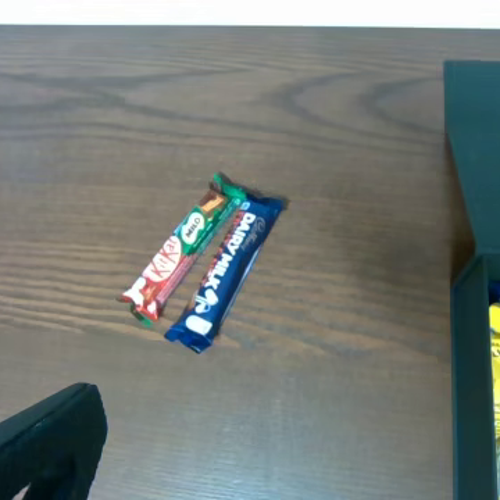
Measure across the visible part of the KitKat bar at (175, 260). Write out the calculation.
Real size ≈ 14.0 cm
Opposite edges: (134, 313), (234, 185)
Size in pixels = √((234 - 134)² + (313 - 185)²) = 162 px
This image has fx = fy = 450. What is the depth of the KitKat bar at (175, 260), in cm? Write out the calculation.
Depth = focal length × real size / size in pixels = 450 × 14.0 / 162 = 38.9 cm
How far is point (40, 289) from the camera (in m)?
0.401
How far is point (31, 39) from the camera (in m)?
0.518
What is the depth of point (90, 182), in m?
0.439
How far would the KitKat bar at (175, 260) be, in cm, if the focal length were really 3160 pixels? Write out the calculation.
Depth = focal length × real size / size in pixels = 3160 × 14.0 / 162 = 273.1 cm
